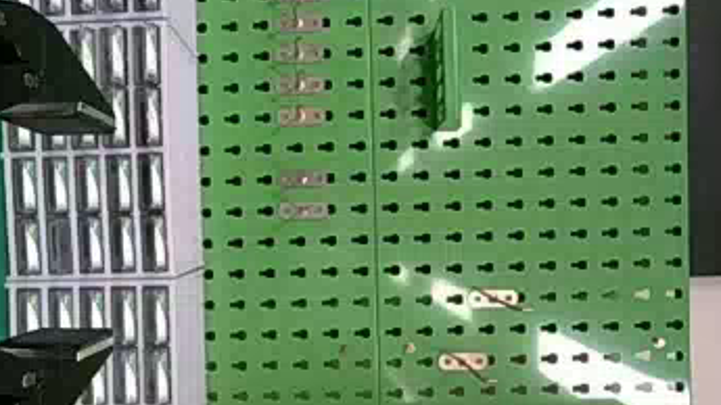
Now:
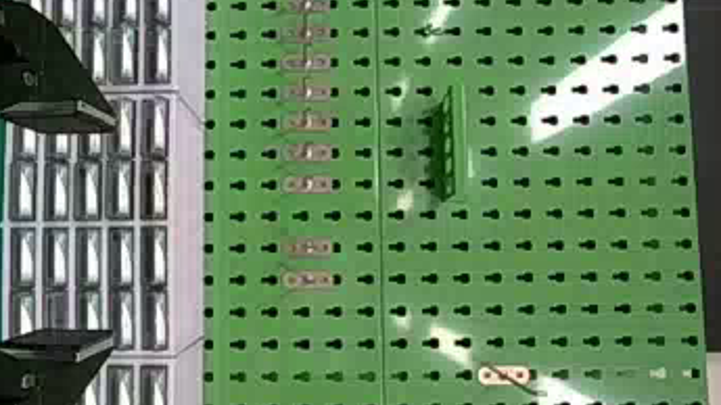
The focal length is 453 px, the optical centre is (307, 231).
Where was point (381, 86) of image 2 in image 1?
[373, 15]
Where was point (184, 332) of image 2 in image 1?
[184, 258]
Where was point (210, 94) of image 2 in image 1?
[201, 28]
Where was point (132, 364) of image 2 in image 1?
[135, 285]
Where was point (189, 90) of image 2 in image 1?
[179, 19]
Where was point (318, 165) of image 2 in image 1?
[311, 97]
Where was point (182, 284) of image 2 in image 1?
[180, 211]
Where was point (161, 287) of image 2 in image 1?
[159, 211]
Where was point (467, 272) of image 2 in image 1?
[458, 200]
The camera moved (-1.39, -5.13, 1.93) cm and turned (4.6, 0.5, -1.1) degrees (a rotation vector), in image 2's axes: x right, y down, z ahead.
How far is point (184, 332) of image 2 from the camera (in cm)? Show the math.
In image 1: (184, 258)
Lens distortion: small
Corrected for the turn = (184, 258) rotated by (-4.6, -0.5, 1.1) degrees = (178, 292)
Parallax in y = 292 − 332 = -40 px
Pixels from centre = 292 − 231 = 61 px
Depth = (focal length × move down − pixels from centre × move ahead) ÷ parallax = (453 × (-5.13) − 61 × 1.93) ÷ (-40) = (-2323.89 − 117.73) ÷ (-40) = -2441.62 ÷ (-40) = 61.0 cm
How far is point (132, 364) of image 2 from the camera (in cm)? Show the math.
In image 1: (135, 285)
Lens distortion: small
Corrected for the turn = (135, 285) rotated by (-4.6, -0.5, 1.1) degrees = (127, 319)
Parallax in y = 319 − 364 = -45 px
Pixels from centre = 319 − 231 = 88 px
Depth = (focal length × move down − pixels from centre × move ahead) ÷ parallax = (453 × (-5.13) − 88 × 1.93) ÷ (-45) = (-2323.89 − 169.84) ÷ (-45) = -2493.73 ÷ (-45) = 55.4 cm
